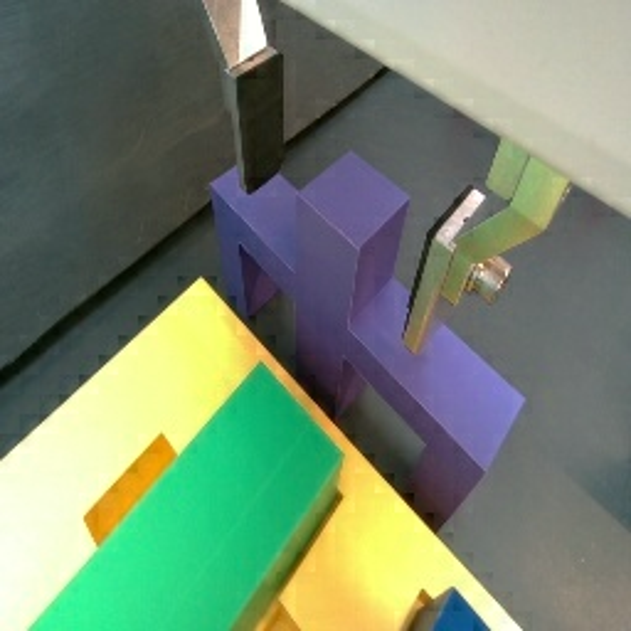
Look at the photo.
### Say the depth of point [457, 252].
Maybe 4.2 in.

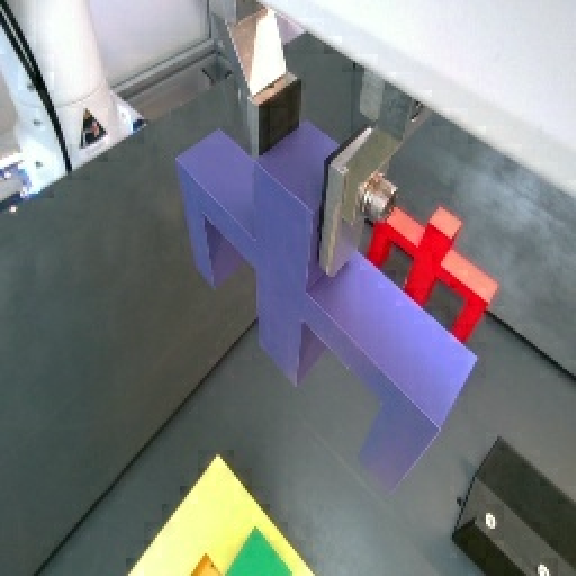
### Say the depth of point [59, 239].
Maybe 12.3 in.

